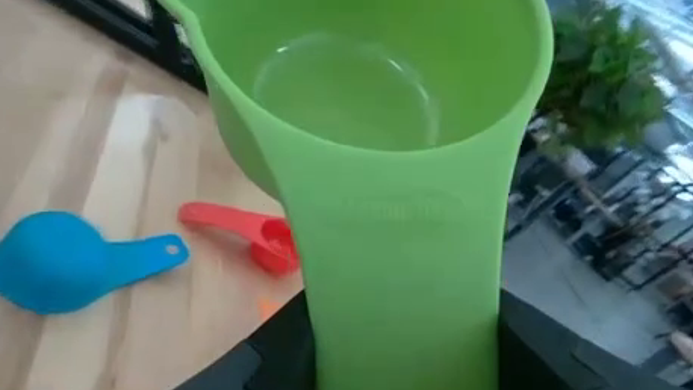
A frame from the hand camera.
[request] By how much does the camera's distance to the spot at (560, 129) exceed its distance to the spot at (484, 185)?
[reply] about 57 centimeters
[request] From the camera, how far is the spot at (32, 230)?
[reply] about 28 centimeters
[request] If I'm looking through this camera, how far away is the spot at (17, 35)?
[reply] about 46 centimeters
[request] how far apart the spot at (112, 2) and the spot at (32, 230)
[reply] about 42 centimeters
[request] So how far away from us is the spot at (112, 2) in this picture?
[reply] about 60 centimeters
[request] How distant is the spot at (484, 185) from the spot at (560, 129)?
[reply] about 63 centimeters
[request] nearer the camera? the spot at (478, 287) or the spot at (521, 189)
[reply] the spot at (478, 287)
